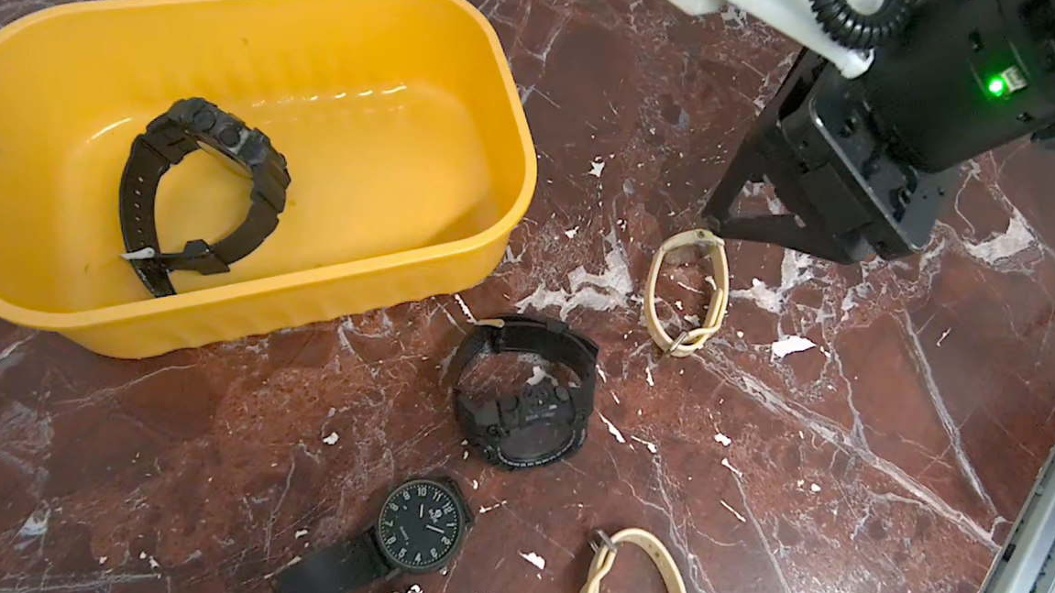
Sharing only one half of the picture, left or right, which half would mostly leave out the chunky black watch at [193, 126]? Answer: Right
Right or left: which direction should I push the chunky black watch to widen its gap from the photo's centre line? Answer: Left
